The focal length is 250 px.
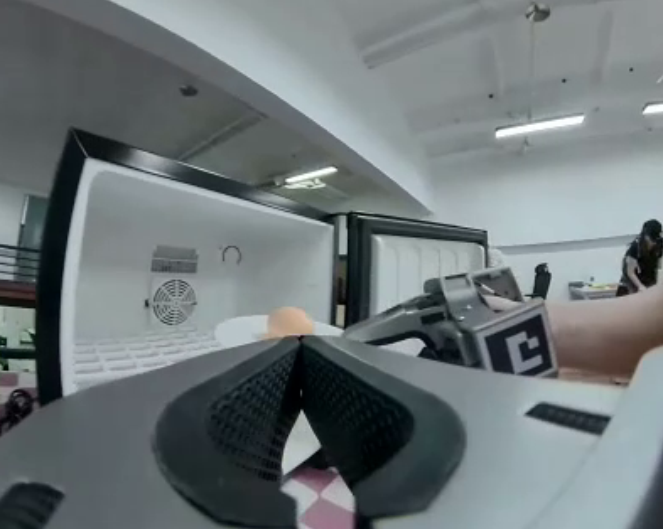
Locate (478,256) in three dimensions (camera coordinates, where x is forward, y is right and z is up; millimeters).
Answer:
(597, 360, 9)

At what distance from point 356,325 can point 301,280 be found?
0.762 ft

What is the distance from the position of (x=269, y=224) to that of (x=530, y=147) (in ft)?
16.456

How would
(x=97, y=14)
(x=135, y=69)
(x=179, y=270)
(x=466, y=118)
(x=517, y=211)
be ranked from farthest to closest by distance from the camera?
(x=517, y=211) > (x=466, y=118) > (x=135, y=69) > (x=97, y=14) > (x=179, y=270)

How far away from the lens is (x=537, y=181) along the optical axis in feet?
11.609

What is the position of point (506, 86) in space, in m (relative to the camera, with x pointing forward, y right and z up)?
(2.583, 2.445, 2.227)

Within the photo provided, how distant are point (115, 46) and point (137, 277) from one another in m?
2.701

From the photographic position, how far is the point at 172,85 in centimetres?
197.3

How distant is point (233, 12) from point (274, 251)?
157.6 cm

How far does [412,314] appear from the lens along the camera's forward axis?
23.7 cm

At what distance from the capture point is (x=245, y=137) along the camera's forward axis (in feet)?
10.775

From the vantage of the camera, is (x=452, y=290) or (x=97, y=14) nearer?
(x=452, y=290)

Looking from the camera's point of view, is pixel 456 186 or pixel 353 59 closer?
pixel 353 59

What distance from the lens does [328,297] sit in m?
0.449

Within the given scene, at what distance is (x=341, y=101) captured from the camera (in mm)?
1965

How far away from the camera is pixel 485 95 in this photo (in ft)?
9.336

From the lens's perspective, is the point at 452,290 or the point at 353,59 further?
the point at 353,59

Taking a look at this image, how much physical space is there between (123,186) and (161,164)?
0.042 meters

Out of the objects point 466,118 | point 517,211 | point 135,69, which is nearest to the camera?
point 135,69

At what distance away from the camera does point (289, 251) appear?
0.489 m

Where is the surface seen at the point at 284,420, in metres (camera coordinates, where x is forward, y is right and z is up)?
(0.101, -0.018, -0.066)

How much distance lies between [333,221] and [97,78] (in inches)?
128.57

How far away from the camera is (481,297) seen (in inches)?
8.64
